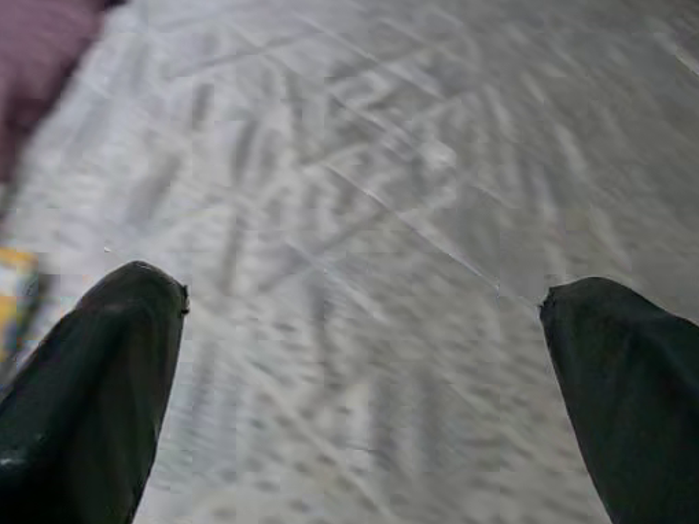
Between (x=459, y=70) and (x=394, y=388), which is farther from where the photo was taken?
(x=459, y=70)

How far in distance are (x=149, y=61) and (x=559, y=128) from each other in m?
0.460

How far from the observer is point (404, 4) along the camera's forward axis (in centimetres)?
80.5

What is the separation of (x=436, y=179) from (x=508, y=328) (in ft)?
0.573

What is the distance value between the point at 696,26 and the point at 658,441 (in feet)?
3.508

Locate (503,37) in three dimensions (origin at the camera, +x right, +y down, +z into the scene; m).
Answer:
(0.210, -0.308, 0.783)

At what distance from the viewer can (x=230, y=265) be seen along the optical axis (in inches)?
16.78

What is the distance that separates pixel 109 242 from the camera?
42.4cm

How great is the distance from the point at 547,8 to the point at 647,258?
53.4cm

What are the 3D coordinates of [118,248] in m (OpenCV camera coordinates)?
(-0.176, -0.010, 0.421)

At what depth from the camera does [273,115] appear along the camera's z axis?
0.571 metres

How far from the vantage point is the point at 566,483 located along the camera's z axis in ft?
1.150

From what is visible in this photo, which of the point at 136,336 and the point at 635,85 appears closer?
the point at 136,336

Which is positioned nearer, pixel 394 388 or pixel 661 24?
pixel 394 388

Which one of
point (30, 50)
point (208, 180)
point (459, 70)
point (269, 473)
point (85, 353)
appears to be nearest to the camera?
point (85, 353)

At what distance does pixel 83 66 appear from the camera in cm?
57.8

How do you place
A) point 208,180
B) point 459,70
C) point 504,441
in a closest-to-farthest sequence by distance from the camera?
point 504,441, point 208,180, point 459,70

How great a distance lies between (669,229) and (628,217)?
39mm

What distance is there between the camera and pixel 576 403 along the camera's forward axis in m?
0.095

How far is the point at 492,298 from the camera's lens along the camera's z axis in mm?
446

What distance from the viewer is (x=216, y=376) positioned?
0.362m

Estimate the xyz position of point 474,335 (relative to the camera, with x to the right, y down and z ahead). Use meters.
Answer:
(0.091, 0.054, 0.417)

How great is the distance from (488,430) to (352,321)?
0.385 ft
